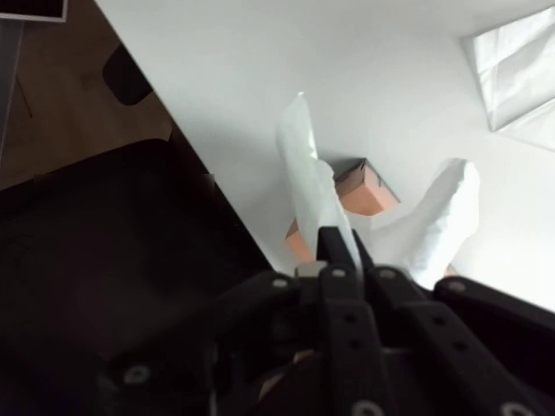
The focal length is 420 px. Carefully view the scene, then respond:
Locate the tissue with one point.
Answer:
(304, 156)

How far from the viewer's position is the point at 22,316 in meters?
0.537

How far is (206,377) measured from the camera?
8.7cm

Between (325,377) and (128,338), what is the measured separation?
2.068 ft

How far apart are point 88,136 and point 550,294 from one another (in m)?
1.488

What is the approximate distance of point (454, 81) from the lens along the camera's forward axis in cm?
52.0

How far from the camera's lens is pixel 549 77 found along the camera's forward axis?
499 mm

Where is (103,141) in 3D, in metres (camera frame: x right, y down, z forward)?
(-0.645, -0.245, 1.551)

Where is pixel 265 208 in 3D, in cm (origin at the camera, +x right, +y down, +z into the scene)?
(-1.9, 0.0, 62.9)

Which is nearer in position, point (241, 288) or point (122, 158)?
point (241, 288)

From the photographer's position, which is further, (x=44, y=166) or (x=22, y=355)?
(x=44, y=166)

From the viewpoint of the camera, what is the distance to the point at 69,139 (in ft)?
5.138

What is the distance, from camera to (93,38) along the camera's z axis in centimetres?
143.1

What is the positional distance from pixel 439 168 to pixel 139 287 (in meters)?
0.494

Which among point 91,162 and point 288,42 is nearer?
point 288,42

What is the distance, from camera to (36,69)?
1490mm

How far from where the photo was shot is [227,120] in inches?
23.42

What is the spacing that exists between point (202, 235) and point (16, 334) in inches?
13.55

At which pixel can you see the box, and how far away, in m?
[368,190], 0.462 m
